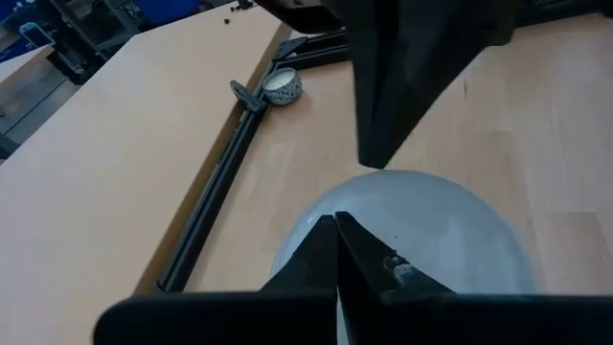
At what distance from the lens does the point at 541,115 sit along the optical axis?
1.050 feet

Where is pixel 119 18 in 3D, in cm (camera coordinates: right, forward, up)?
(-166.1, 268.9, 136.8)

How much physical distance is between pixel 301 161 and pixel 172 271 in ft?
0.656

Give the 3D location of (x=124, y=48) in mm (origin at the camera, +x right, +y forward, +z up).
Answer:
(-629, 1047, 431)

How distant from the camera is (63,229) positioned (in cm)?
49.8

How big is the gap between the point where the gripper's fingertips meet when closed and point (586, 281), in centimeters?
23.1

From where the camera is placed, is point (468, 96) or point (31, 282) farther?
point (31, 282)

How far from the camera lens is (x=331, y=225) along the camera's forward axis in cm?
9.5

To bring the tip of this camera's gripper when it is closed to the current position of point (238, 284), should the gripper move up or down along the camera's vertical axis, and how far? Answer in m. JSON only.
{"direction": "down", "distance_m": 0.096}

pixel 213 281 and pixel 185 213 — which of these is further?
pixel 185 213

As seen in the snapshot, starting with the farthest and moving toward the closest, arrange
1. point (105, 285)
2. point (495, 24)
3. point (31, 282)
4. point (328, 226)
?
point (31, 282)
point (105, 285)
point (495, 24)
point (328, 226)

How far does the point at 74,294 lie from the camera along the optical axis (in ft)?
1.307

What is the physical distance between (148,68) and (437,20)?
894 mm

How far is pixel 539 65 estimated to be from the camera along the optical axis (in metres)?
0.362

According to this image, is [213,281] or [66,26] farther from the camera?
[66,26]

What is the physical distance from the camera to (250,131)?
0.472 metres

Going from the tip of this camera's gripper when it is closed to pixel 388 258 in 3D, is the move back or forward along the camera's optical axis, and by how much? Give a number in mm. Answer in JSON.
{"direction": "back", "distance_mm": 37}

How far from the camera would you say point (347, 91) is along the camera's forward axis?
461mm

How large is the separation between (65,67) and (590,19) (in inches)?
148.86

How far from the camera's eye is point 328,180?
368 millimetres

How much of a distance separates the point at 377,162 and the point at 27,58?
1645mm

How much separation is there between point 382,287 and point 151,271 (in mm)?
396

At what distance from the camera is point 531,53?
0.378m

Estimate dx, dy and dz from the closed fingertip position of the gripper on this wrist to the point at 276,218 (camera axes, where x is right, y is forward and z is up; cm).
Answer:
(-4.8, 25.2, -3.2)

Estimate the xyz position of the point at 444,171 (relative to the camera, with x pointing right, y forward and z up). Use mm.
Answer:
(141, 321, 4)

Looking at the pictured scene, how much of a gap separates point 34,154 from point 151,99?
0.331m

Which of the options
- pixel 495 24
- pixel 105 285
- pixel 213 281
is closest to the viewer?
pixel 495 24
